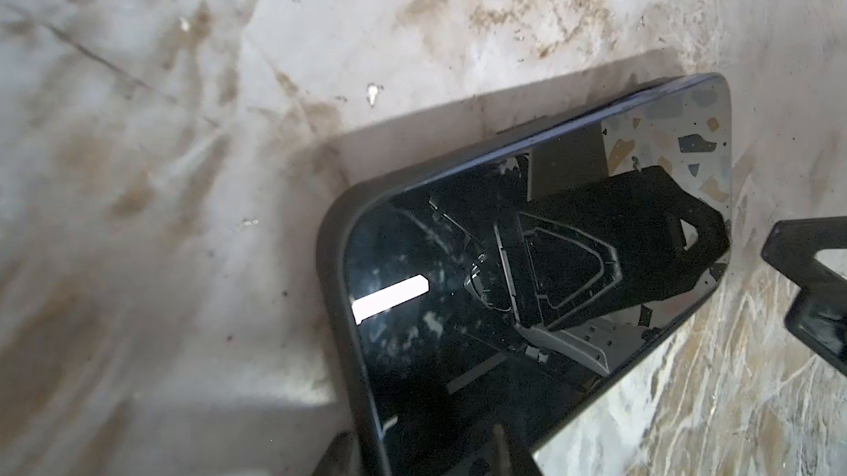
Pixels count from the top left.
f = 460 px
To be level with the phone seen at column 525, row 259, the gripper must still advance 1.1 inches.
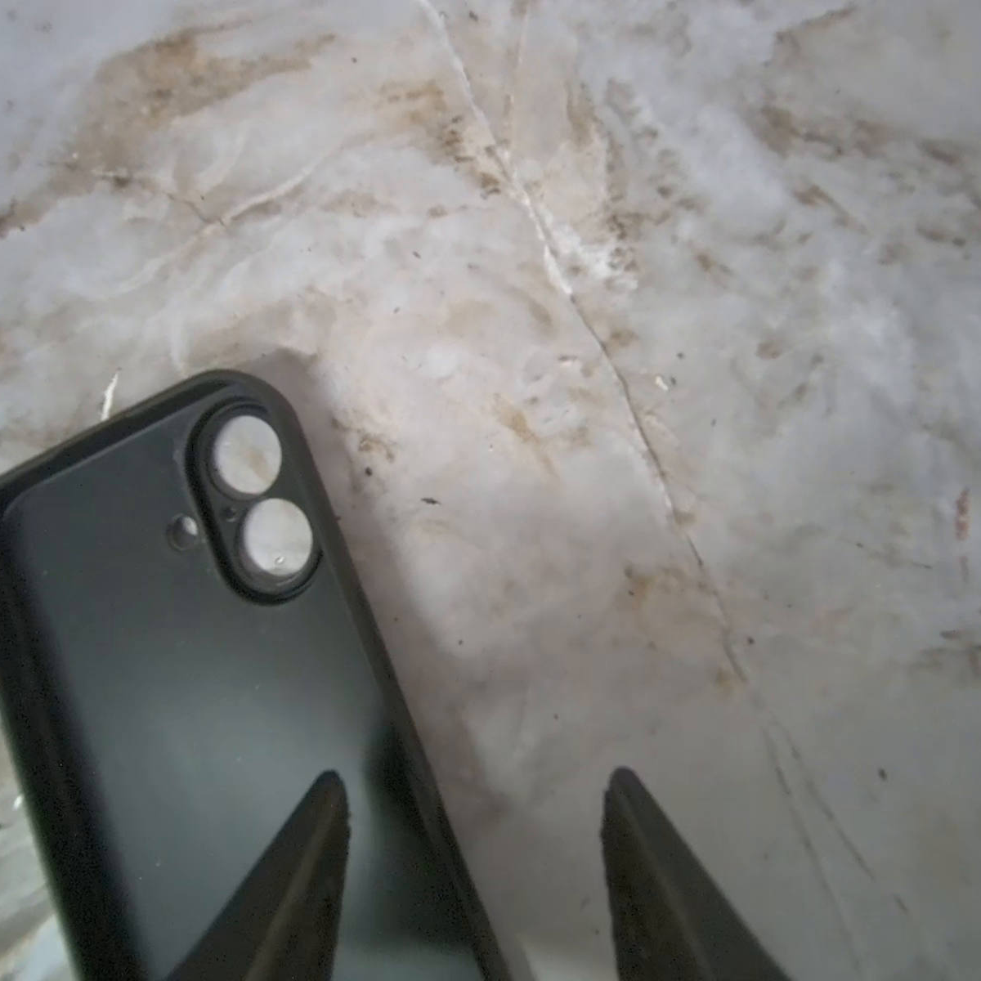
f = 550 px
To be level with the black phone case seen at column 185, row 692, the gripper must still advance 0.9 inches.
